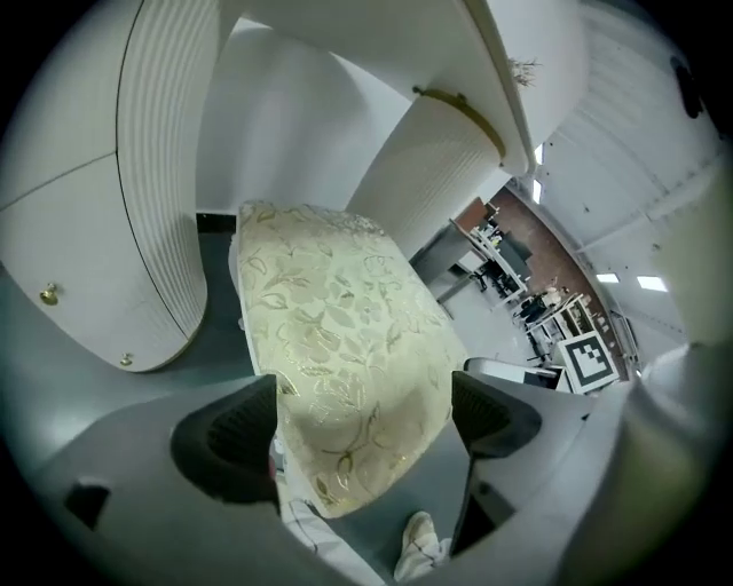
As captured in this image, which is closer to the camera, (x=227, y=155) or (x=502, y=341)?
(x=227, y=155)

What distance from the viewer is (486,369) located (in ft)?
0.503

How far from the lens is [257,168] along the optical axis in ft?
1.584

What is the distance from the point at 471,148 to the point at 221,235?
883 millimetres

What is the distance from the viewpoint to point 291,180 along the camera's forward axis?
0.589m

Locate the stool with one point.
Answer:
(343, 356)

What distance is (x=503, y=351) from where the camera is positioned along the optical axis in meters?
2.151

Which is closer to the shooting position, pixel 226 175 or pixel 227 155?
pixel 227 155

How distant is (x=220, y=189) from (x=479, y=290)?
411.7 cm

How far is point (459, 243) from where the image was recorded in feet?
4.080

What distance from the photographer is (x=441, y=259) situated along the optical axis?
54.89 inches

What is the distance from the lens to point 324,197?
73.1 centimetres

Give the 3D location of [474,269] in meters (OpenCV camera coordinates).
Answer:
(0.900, -0.173, 1.286)

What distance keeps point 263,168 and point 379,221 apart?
483 mm

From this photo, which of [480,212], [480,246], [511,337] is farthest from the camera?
[511,337]

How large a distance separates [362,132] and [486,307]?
11.118ft

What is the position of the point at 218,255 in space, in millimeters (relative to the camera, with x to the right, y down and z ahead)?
(-554, -130, 529)

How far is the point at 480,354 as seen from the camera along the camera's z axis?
173.7cm
